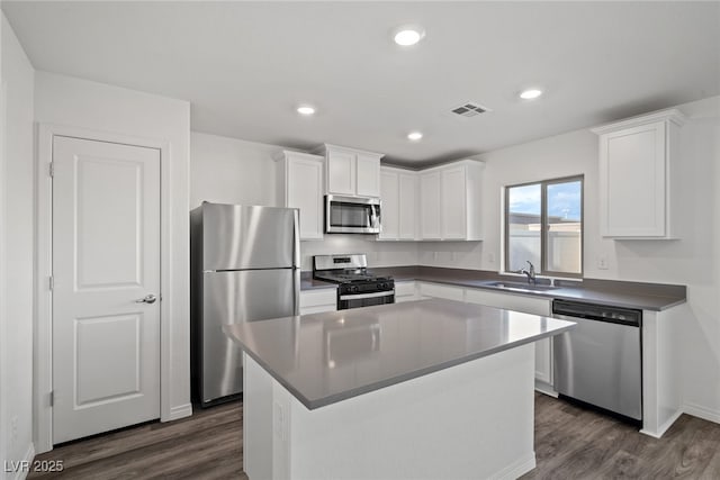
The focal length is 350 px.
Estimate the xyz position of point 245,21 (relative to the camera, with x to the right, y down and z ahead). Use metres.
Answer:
(-0.58, -1.11, 1.79)

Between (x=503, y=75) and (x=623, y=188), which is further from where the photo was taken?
(x=623, y=188)

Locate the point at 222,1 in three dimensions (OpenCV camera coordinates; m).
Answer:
(-0.64, -1.11, 1.64)

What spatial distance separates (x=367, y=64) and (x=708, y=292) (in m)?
3.04

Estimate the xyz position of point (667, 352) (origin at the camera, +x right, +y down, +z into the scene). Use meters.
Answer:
(2.27, 0.83, 2.60)

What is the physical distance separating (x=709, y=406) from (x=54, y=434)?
466 cm

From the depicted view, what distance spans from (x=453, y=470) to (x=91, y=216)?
2.72m

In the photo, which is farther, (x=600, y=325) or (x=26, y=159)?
(x=600, y=325)

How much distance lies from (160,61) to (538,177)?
3547 millimetres

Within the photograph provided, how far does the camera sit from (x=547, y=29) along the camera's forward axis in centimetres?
183

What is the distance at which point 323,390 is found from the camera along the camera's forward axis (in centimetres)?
108

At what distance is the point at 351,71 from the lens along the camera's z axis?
2.29 meters

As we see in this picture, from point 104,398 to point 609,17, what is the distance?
3.80 meters

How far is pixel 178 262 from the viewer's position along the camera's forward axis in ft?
8.94

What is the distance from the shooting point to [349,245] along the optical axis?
4.53m

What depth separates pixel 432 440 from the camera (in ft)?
5.33

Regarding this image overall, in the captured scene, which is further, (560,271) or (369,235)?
(369,235)

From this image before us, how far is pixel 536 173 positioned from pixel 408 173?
156 cm

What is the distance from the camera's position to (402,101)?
9.11ft

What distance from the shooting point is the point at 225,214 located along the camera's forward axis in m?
2.94

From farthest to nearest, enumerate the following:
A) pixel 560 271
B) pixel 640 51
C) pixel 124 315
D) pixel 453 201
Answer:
pixel 453 201, pixel 560 271, pixel 124 315, pixel 640 51

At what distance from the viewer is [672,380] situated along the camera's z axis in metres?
2.64

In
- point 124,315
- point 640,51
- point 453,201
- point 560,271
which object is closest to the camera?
point 640,51
